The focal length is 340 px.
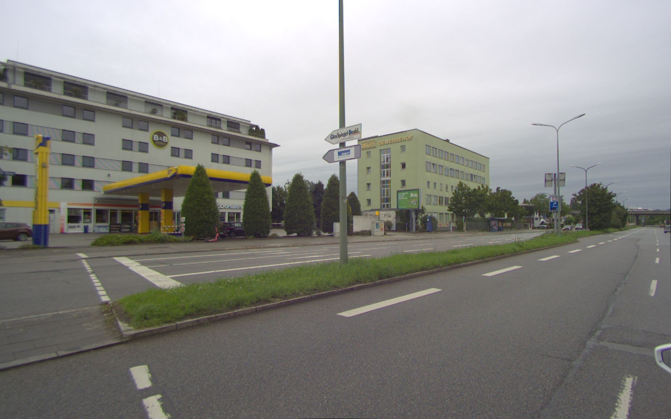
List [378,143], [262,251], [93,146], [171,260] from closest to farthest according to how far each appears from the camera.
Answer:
[171,260]
[262,251]
[93,146]
[378,143]

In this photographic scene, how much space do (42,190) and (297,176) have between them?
1889 centimetres

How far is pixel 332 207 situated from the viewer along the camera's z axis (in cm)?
3559

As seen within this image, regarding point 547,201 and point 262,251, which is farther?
point 547,201

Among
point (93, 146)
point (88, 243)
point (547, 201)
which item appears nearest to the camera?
point (88, 243)

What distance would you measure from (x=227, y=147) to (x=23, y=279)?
4990 cm

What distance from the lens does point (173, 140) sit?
49.3 m

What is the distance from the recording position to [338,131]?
27.8 feet

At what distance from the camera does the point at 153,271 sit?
9.60 metres

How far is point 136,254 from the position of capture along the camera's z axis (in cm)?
1525

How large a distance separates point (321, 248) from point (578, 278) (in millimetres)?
11825

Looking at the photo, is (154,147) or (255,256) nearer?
(255,256)

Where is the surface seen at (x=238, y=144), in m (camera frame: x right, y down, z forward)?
(-16.48, -10.79, 57.19)

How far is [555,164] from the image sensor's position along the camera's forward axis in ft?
102

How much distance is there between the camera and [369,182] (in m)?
75.6

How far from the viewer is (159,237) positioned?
74.0 feet

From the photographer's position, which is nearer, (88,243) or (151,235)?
(88,243)

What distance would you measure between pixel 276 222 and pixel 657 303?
6893 centimetres

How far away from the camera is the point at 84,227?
41054mm

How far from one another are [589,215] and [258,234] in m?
58.8

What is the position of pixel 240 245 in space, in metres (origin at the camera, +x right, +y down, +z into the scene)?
(-6.02, 1.99, 21.17)

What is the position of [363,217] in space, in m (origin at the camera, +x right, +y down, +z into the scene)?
(4.01, 0.73, 53.38)

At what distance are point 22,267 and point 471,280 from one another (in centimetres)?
1329
